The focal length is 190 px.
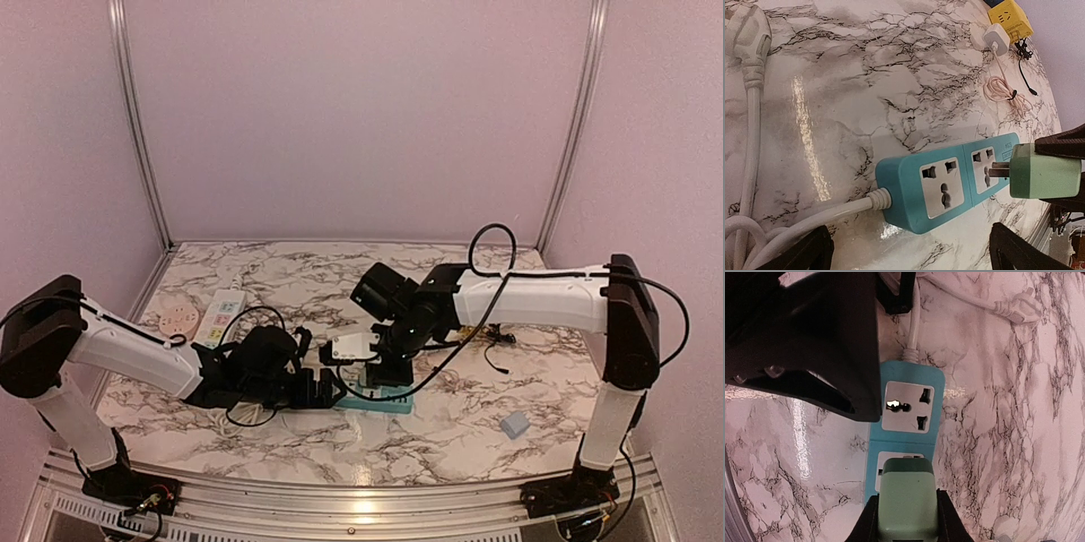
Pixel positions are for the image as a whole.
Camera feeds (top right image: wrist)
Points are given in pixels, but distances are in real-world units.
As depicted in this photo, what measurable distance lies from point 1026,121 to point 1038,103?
113 millimetres

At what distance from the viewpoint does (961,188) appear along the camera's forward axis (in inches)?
4.92

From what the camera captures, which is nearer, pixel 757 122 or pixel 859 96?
pixel 757 122

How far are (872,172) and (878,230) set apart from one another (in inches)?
1.62

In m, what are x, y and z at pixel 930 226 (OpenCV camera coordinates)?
(0.013, 0.053, 0.106)

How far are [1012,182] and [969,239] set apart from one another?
101 millimetres

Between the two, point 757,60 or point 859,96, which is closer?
point 757,60

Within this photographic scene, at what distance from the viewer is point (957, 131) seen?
17.7 cm

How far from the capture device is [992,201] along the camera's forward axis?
0.637 ft

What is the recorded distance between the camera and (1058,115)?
491 mm

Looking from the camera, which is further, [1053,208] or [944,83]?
[1053,208]

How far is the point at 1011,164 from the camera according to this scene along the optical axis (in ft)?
0.323

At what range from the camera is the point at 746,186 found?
0.079 m

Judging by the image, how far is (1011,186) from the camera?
0.100 metres

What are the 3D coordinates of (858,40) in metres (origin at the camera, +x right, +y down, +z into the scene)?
(-0.040, -0.079, 0.134)

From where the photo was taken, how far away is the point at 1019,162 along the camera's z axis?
0.312 ft

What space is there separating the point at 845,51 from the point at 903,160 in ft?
0.302

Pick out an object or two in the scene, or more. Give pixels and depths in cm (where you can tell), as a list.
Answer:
- small white charger (996, 38): 23.4 cm
- white cable (809, 222)
- marble-patterned bench (893, 73): 14.8 cm
- teal plastic two-socket power strip (910, 185): 10.4 cm
- yellow cube (1011, 17): 25.0 cm
